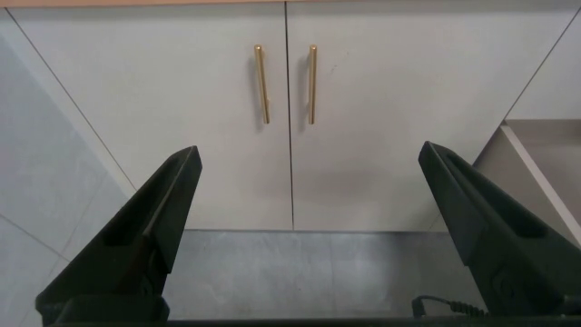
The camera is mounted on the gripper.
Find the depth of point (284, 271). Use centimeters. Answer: The depth is 91.1 centimeters.
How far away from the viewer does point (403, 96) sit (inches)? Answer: Roughly 20.0 inches.
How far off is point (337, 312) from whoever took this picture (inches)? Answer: The depth is 32.4 inches.
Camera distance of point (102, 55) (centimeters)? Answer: About 46.4 centimeters from the camera.
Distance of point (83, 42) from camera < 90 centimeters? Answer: Yes.
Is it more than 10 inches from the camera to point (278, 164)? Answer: Yes.
